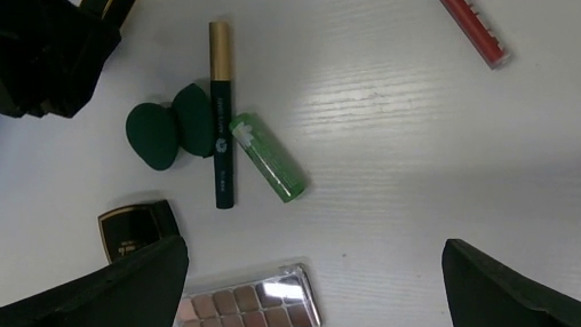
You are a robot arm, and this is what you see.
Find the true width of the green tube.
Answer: 2.3 cm.
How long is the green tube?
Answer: 6.9 cm.
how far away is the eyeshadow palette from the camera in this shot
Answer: 33.8 cm.
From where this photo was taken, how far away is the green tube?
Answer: 30.4 cm.
